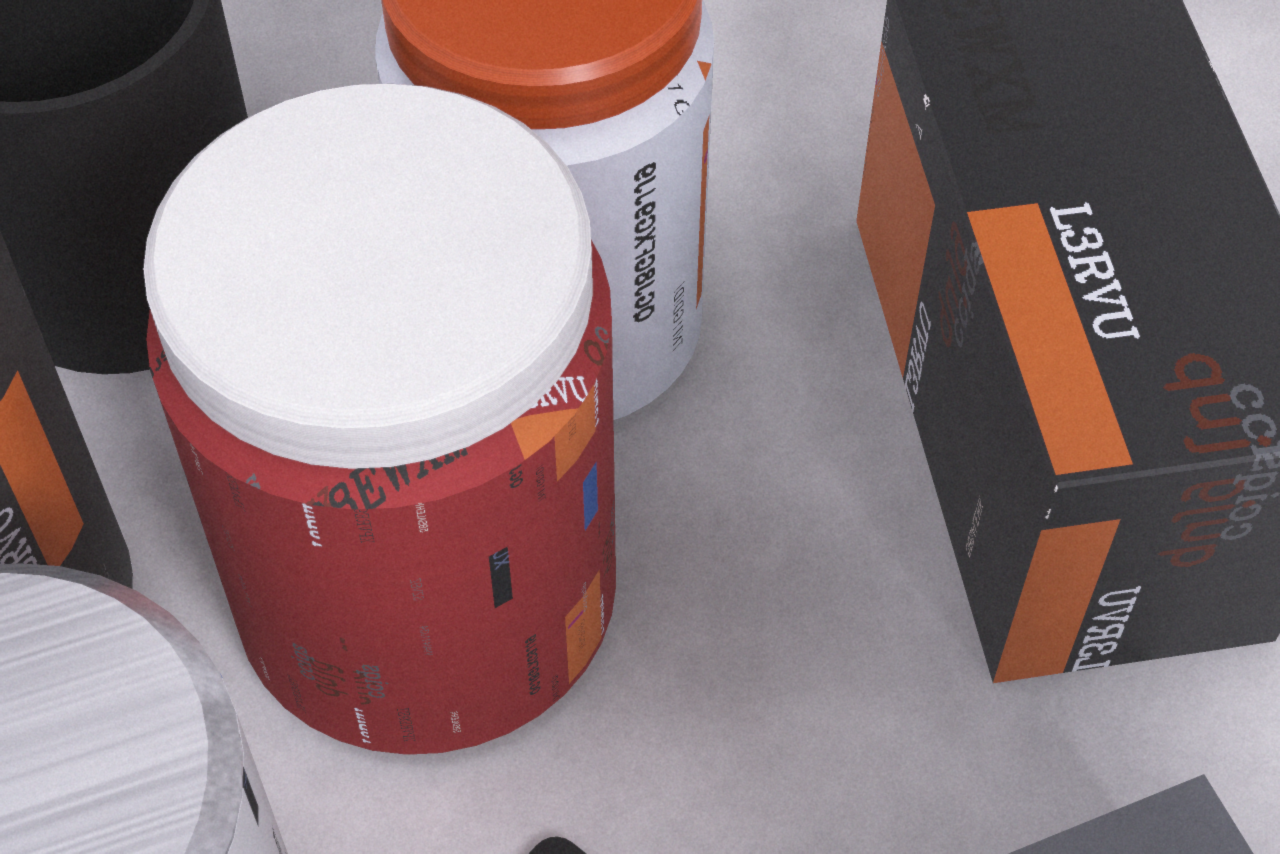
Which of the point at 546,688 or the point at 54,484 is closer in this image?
the point at 54,484

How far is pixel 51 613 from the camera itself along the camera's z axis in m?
0.287

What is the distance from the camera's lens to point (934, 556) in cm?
42.1

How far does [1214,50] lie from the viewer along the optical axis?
1.659 feet

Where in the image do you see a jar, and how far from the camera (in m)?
[393, 409], 0.302 m

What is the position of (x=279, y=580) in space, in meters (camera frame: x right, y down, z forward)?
(-0.062, 0.026, 0.342)

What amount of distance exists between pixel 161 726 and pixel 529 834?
0.123 m

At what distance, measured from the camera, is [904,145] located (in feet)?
1.366

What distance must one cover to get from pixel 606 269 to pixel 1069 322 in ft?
0.294

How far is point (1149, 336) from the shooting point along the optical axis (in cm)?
36.2

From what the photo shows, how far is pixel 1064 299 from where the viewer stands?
0.366 meters

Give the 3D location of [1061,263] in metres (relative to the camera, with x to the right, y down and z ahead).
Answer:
(0.078, -0.030, 0.371)

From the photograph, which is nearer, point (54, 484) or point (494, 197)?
point (494, 197)

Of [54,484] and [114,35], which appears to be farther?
[114,35]

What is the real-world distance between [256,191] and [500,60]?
0.052 meters

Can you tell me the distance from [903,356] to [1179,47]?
8.8 centimetres

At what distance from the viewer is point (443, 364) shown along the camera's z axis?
1.005 feet

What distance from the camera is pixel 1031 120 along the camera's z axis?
392mm
